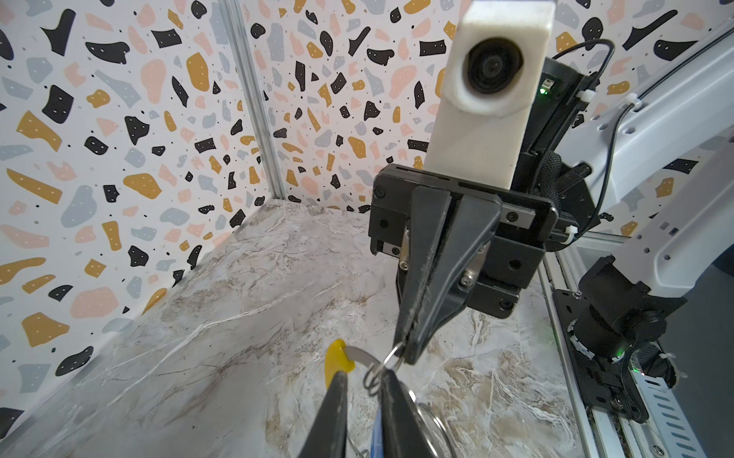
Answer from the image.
The range from the camera to the surface at (x=341, y=215) is 710 millimetres.
The surface at (x=268, y=250) appears at a camera distance of 615 millimetres.
The 3D distance between the surface at (x=444, y=236) and the surface at (x=291, y=403) comes to 355 millimetres.
In the comparison between the surface at (x=649, y=443) and the surface at (x=202, y=328), the closer to the camera is the surface at (x=649, y=443).
Subtracting the depth of the surface at (x=517, y=98) from that of the surface at (x=291, y=403) gives 260 millimetres.
